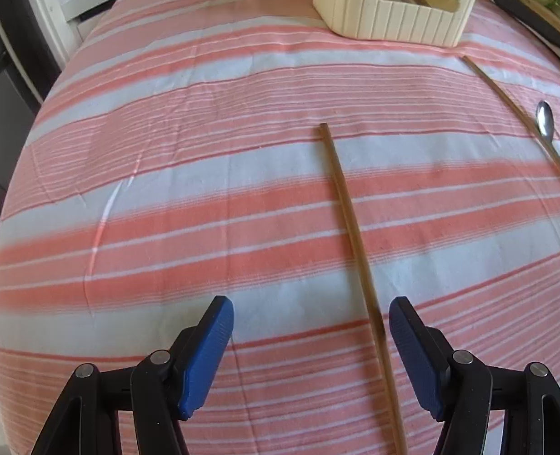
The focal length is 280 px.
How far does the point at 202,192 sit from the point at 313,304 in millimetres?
86

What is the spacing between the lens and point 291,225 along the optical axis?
143mm

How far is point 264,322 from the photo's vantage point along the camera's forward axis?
12.3 cm

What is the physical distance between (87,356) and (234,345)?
88 mm

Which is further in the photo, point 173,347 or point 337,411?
point 337,411

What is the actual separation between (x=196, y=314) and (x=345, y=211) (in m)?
0.092

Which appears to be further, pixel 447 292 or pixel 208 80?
pixel 208 80

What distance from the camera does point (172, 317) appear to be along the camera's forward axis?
125 millimetres

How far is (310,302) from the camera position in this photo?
0.415 feet

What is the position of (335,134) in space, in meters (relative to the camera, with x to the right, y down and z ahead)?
(0.034, -0.059, 0.168)

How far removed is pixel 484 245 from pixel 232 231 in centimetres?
14.5

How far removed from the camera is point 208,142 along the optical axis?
170mm

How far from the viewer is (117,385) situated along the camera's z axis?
0.067 meters

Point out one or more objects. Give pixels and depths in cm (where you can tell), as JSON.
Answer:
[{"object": "brown chopstick", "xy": [353, 237], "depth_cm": 13.9}, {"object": "spoon", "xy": [545, 122]}]

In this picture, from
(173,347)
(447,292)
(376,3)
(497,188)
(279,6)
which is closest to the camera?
(173,347)

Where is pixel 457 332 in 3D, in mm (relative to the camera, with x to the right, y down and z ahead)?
(88, 54, 114)

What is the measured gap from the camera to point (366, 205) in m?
0.147

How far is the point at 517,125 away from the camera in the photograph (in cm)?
17.5
